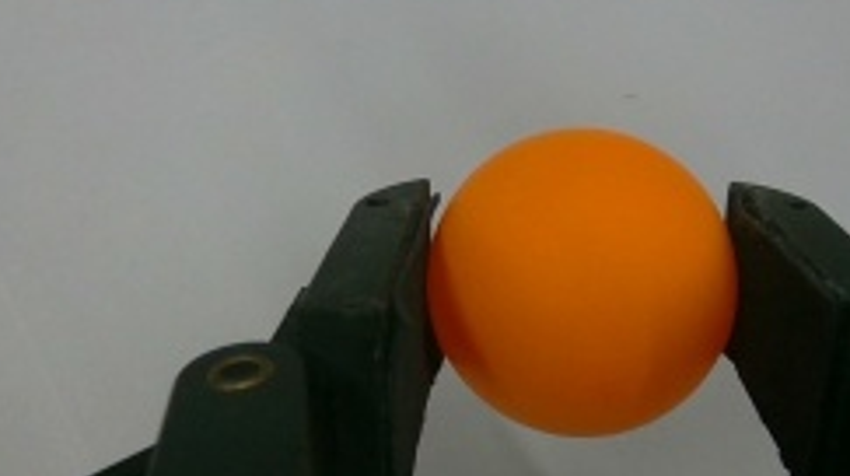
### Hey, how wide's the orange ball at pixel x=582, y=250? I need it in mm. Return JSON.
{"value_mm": 33}

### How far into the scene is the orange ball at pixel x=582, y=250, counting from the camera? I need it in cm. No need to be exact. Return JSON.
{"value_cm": 7}

